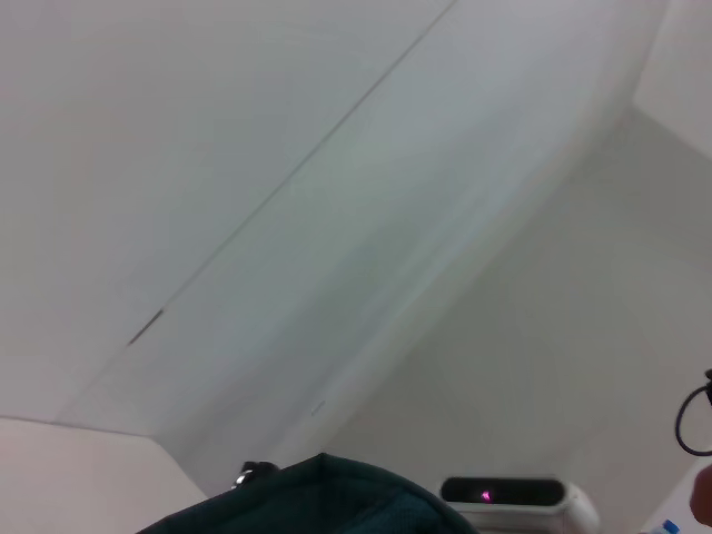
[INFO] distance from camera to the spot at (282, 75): 54.8 cm
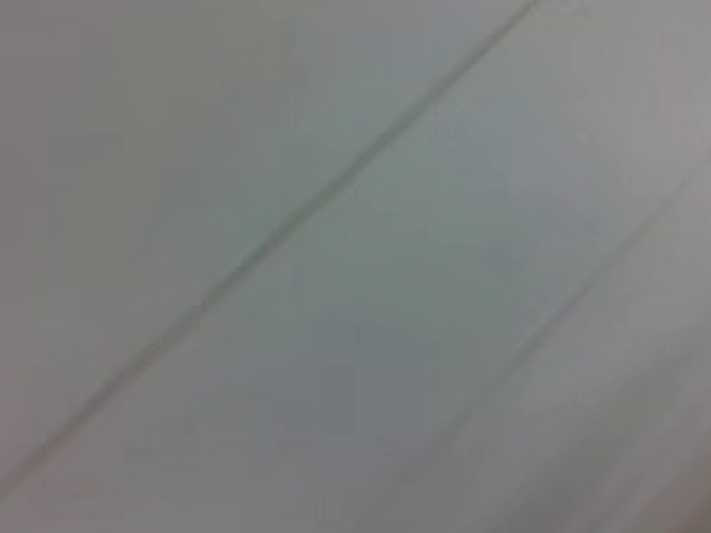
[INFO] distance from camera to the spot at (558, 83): 60.8 cm
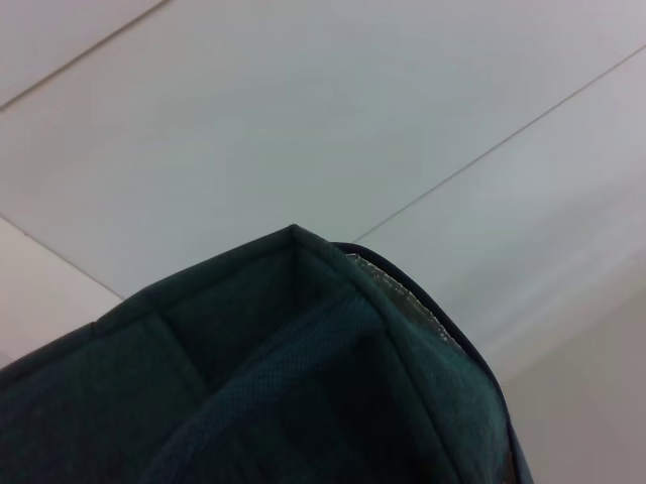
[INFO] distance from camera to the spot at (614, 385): 154.5 cm
